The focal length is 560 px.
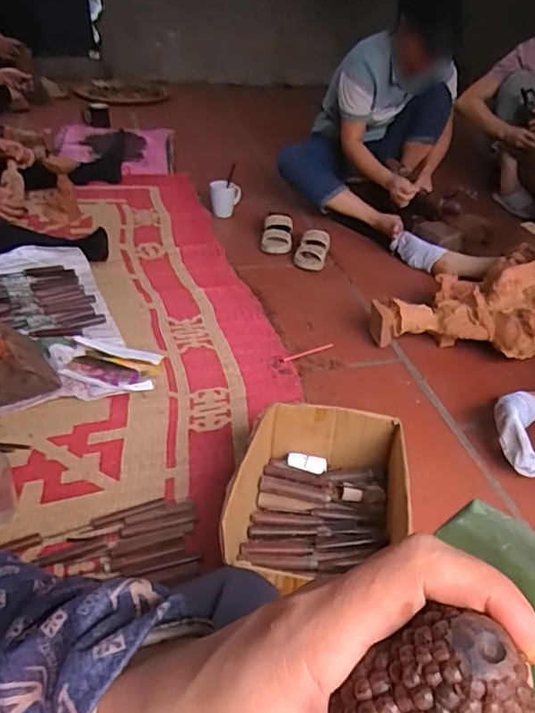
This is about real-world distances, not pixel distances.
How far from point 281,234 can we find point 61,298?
666 mm

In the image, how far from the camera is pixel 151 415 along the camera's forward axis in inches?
43.27

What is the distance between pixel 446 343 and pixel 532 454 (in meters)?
0.410

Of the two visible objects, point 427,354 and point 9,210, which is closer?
point 427,354

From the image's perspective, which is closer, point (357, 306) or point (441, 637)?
point (441, 637)

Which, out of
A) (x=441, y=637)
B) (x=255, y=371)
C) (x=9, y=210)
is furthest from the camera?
(x=9, y=210)

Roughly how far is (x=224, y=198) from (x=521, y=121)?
1002 mm

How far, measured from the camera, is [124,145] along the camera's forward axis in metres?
2.218

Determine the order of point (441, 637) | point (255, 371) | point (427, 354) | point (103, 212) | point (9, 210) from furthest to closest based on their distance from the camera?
1. point (103, 212)
2. point (9, 210)
3. point (427, 354)
4. point (255, 371)
5. point (441, 637)

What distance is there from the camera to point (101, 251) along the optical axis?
151.5 centimetres

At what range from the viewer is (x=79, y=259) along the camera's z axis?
148.2cm

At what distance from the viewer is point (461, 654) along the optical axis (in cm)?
12.7

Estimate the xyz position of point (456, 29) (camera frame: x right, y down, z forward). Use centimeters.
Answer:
(50.3, -86.6, 149.5)

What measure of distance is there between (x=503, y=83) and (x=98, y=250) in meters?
1.423

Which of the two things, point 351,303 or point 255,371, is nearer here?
point 255,371

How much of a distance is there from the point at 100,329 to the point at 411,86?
47.37 inches

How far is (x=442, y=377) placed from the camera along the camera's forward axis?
1334 millimetres

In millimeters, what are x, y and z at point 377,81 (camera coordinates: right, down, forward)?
(331, -822, 1694)

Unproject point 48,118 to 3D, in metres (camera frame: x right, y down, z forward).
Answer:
(-0.916, -0.997, 2.454)

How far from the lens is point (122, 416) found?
1092 mm

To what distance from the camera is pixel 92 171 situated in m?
2.005

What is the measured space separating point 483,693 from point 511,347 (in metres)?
1.197

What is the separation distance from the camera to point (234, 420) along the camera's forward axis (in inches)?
43.41
